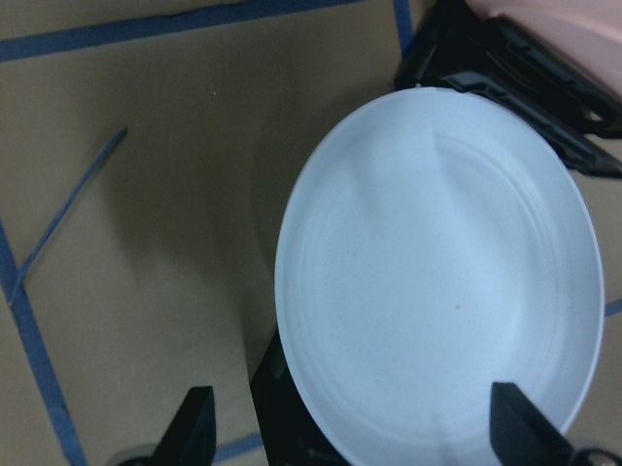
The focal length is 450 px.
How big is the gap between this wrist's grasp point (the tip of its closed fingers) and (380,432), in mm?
82

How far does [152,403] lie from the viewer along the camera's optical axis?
218 millimetres

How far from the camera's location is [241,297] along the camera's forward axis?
0.734 ft

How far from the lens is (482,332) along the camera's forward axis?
0.836ft

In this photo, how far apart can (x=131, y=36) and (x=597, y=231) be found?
29.0 cm

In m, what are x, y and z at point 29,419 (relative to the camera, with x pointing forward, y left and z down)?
(0.201, 0.127, 0.083)

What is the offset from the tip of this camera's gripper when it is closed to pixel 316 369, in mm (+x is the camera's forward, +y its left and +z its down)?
(54, 11, 7)

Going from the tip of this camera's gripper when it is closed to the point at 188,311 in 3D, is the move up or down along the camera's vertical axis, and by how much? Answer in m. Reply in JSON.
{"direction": "up", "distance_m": 0.021}

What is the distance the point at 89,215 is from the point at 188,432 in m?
0.122

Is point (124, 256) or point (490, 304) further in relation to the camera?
point (490, 304)

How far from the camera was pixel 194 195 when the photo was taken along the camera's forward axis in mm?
213

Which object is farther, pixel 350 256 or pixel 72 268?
pixel 350 256

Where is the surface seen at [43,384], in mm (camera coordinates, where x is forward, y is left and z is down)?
(203, 122, 68)

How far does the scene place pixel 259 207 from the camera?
8.73 inches

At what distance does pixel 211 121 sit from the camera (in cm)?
21.2

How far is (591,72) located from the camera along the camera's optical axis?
0.771 ft

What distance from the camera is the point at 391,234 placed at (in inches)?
9.19

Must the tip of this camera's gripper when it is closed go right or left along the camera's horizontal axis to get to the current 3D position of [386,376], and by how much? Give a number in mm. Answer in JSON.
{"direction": "right", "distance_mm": 26}

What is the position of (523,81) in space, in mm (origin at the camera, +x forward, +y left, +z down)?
(241, -112, -82)

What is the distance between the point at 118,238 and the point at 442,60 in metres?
0.183

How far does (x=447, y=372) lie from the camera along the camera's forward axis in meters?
0.250

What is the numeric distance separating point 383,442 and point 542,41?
0.720 ft

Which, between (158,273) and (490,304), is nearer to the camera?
(158,273)

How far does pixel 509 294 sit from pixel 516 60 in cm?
12.8

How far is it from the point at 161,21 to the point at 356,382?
0.639 ft
